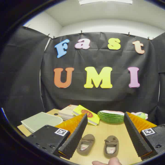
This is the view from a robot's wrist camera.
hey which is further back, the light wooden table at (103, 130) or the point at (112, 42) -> The point at (112, 42) is further.
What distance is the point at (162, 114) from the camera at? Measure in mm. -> Around 460 mm.
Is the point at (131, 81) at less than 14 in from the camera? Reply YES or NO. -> NO
